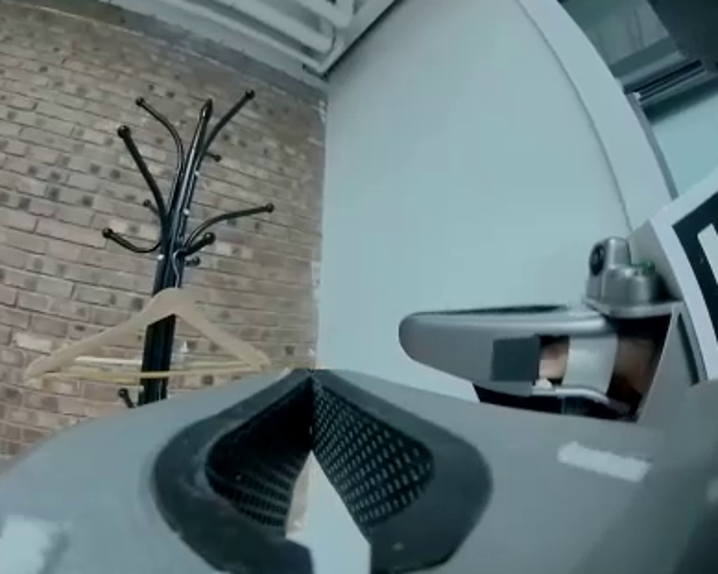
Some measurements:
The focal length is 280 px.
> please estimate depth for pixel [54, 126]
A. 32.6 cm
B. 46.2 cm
B. 46.2 cm
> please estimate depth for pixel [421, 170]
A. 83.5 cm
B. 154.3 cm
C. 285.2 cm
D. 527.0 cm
A. 83.5 cm
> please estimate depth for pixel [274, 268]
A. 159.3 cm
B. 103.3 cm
B. 103.3 cm
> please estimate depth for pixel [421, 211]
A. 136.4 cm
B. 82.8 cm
B. 82.8 cm
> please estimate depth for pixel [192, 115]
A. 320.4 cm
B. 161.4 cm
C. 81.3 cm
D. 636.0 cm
C. 81.3 cm
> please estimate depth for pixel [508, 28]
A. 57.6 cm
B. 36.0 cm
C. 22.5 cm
A. 57.6 cm
